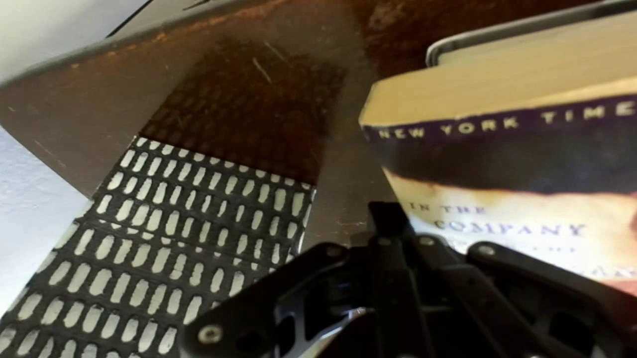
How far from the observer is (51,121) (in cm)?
22.3

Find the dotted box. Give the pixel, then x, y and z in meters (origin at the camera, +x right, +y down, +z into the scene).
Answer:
[173,234], at (-0.076, 0.027, 0.188)

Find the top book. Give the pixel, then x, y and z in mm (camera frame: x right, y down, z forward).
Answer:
(522,159), at (59, -7, 106)

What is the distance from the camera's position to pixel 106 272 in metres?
0.17

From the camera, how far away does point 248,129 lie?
0.20 m

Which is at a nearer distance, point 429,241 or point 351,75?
point 429,241

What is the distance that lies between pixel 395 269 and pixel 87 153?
22.9 centimetres

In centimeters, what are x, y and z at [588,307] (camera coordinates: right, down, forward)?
(7.0, 3.3, 9.5)

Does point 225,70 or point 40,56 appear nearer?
point 225,70

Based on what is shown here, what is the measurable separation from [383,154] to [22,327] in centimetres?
16.4

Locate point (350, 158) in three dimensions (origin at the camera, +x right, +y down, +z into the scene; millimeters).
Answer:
(16, -13, 200)

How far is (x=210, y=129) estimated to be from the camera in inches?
7.96

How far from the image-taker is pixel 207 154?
22.1 cm

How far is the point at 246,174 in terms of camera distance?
0.22 meters

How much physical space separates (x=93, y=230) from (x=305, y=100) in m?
0.12

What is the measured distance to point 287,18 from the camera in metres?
0.14

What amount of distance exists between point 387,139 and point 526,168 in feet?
0.14

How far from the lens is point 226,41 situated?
15.7 cm

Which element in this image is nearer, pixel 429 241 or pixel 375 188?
pixel 429 241
